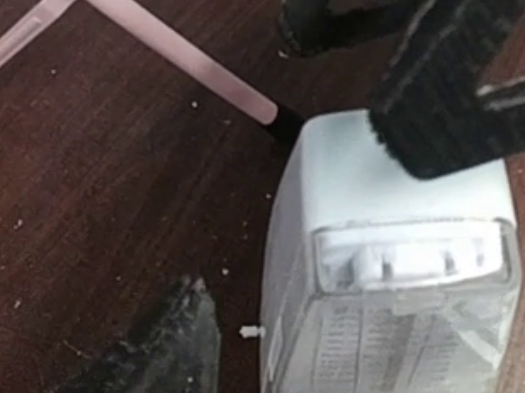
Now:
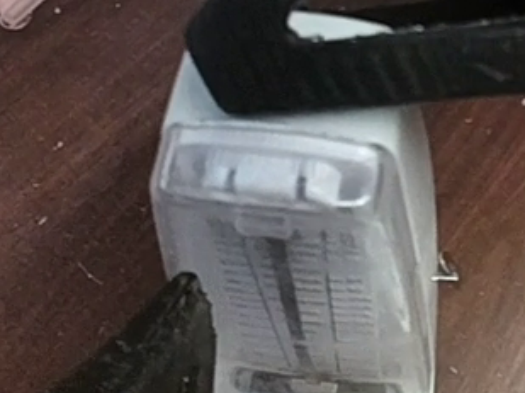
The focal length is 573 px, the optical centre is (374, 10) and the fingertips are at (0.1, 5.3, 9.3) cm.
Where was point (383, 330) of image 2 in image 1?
[461, 372]
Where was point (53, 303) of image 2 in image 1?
[47, 386]
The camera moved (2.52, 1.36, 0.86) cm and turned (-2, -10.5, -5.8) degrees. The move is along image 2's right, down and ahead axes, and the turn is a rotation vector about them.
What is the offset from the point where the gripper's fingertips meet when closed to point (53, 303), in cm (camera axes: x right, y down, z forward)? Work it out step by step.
Same point in image 1: (47, 386)
Lens distortion: too large to triangulate
Estimated depth ≈ 23.1 cm
Right of the camera ≈ -16.1 cm
Down from the camera ≈ 14.7 cm
From the fingertips = (right, down, depth) - fingertips = (-16.1, 14.7, 23.1) - (0.1, 5.3, 9.3) = (-16.2, 9.4, 13.8) cm
Between the fingers? no
